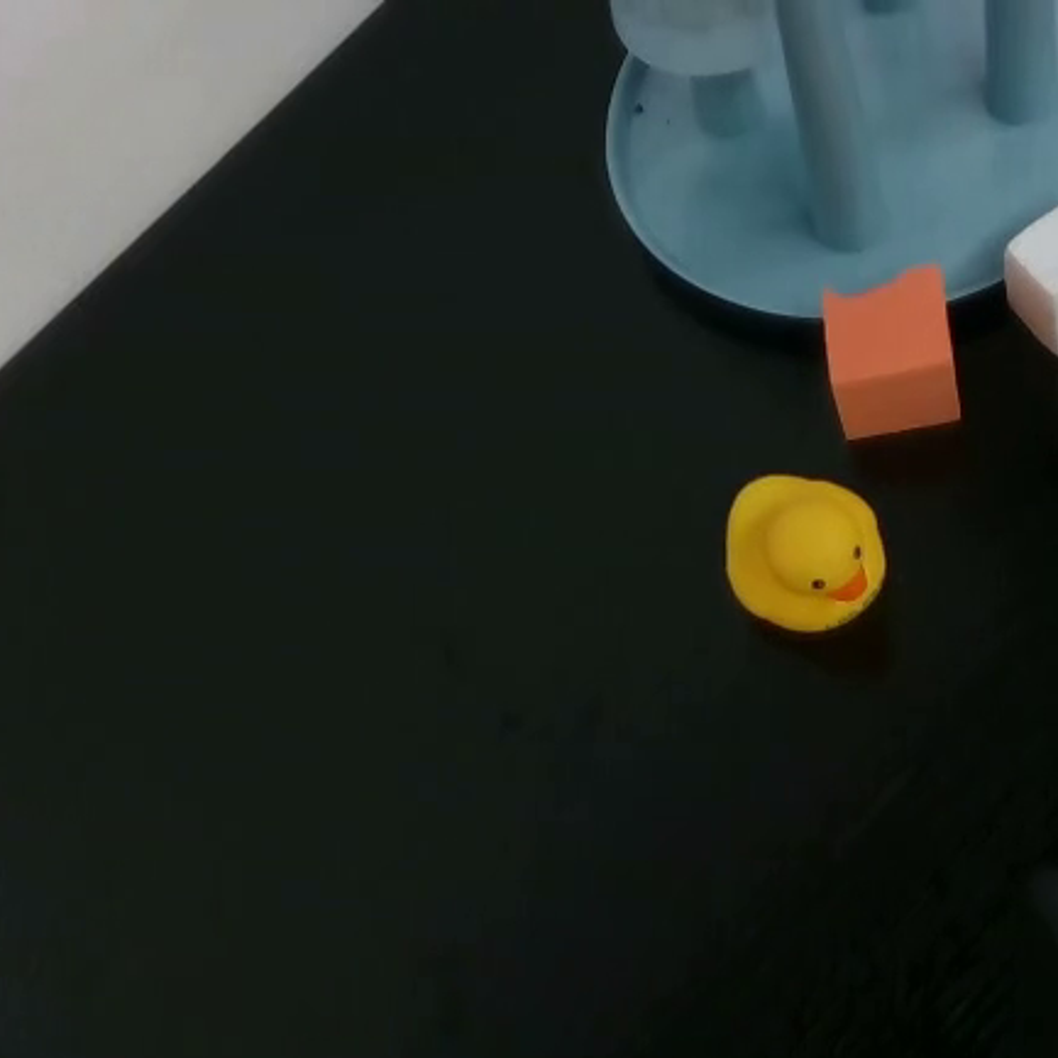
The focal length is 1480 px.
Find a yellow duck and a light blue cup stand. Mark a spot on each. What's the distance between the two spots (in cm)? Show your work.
Yellow duck: at (802, 543), depth ≈ 45.4 cm
Light blue cup stand: at (900, 133), depth ≈ 55.9 cm
Offset across the image ≈ 16.6 cm
Depth offset = 55.9 − 45.4 = 10.5 cm
Straight-line distance = √(offset across the image² + depth offset²) = √(16.6² + 10.5²) = 19.6 cm
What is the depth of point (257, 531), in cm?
56.1
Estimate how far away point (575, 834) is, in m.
0.469
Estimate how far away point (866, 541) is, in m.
0.463
